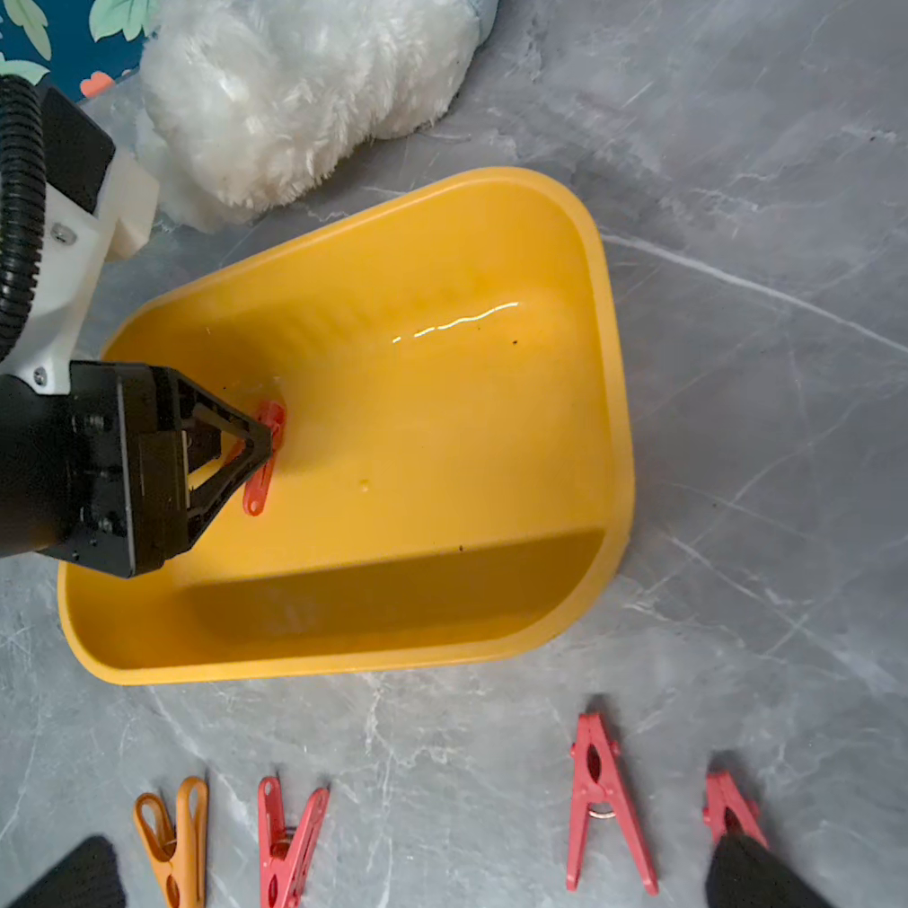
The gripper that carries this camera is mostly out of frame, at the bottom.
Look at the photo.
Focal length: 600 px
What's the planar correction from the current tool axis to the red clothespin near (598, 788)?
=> 69 mm right, 80 mm down
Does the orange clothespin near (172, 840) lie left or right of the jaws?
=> left
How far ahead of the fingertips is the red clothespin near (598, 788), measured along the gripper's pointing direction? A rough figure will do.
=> 87 mm
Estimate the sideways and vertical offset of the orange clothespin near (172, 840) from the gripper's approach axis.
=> 108 mm left, 166 mm down
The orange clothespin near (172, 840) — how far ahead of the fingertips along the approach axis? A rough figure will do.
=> 133 mm
